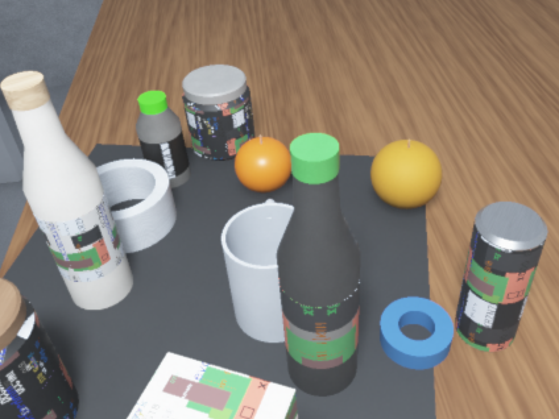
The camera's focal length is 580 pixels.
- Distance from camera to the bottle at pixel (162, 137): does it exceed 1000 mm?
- no
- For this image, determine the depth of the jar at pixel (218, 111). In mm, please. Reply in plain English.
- The distance from the camera to the jar at pixel (218, 111) is 679 mm.
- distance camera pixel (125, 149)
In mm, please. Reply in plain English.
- The depth of pixel (125, 149) is 767 mm.
